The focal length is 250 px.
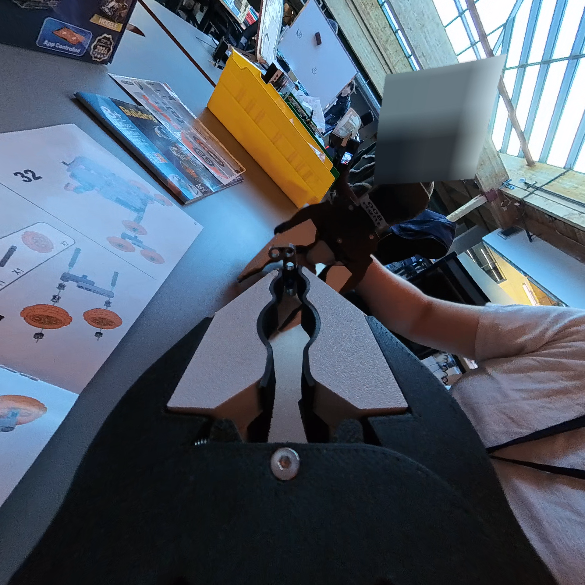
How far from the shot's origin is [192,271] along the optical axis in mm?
211

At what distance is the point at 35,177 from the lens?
152mm

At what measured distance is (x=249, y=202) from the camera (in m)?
0.385

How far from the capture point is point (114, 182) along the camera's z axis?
199 millimetres

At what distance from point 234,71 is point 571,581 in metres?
0.777

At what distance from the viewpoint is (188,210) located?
10.04 inches

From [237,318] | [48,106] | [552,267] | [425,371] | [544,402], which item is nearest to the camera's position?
[425,371]

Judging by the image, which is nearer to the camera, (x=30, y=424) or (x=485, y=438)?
(x=30, y=424)

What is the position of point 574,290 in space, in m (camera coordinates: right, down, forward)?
(5.003, -0.035, 4.349)

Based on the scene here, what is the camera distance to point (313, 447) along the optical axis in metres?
0.053

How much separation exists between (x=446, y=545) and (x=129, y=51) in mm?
561

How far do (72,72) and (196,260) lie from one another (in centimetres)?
22.2

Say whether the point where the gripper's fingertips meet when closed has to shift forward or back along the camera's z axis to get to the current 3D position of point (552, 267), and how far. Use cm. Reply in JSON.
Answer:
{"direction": "forward", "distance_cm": 470.8}

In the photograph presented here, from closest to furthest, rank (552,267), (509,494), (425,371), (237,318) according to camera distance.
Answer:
(425,371) < (237,318) < (509,494) < (552,267)

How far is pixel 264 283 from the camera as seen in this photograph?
117 mm

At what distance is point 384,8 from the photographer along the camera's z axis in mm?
4936

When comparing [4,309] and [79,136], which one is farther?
[79,136]

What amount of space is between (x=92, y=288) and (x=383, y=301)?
399mm

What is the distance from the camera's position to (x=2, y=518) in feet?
0.274

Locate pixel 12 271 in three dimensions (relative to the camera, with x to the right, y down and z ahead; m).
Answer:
(-0.132, -0.010, 0.115)

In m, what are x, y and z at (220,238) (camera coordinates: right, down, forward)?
(-0.079, -0.060, 0.270)

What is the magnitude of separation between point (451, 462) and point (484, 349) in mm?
455

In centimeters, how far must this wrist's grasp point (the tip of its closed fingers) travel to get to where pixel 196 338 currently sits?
8.0

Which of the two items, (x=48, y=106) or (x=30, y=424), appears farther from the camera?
(x=48, y=106)

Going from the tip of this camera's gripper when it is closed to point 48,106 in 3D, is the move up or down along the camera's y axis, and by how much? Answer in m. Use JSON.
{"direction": "up", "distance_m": 0.132}

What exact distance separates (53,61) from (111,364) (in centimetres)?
29.4

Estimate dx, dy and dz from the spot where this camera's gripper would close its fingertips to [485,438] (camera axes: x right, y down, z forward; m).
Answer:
(0.263, 0.212, 0.180)
